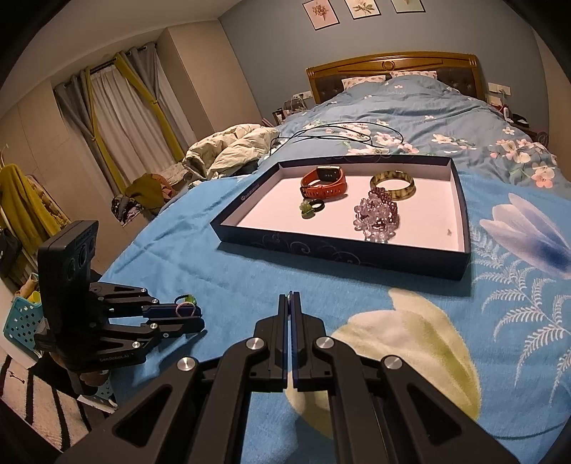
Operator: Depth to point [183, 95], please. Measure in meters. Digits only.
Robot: 1.963
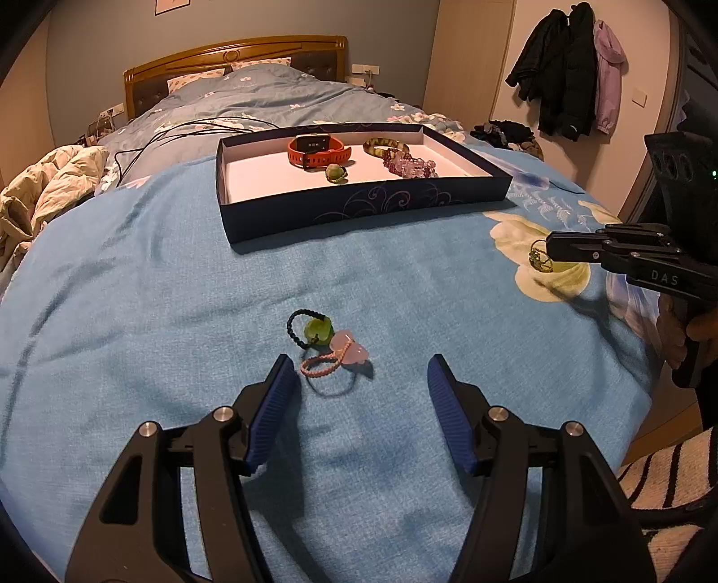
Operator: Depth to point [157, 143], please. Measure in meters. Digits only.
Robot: 0.440
